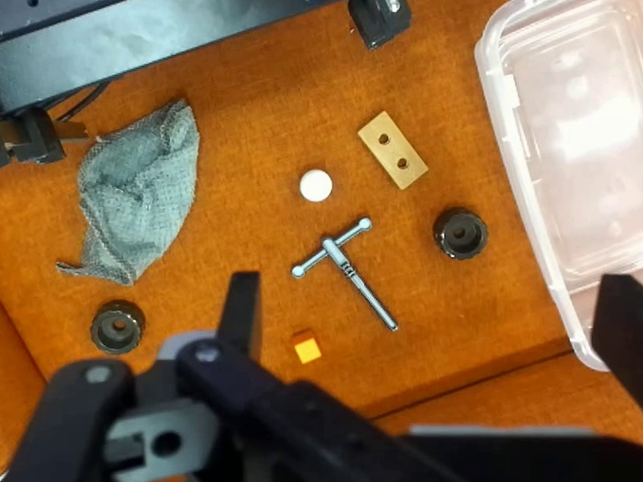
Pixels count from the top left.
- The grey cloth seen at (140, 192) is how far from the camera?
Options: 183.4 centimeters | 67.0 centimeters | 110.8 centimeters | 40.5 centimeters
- 67.0 centimeters
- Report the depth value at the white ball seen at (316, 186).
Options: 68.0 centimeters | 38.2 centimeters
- 68.0 centimeters
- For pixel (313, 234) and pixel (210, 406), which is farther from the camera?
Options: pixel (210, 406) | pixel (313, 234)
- pixel (313, 234)
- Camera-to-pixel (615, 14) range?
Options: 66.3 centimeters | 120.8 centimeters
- 66.3 centimeters
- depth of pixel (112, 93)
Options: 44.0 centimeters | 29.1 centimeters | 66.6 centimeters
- 66.6 centimeters
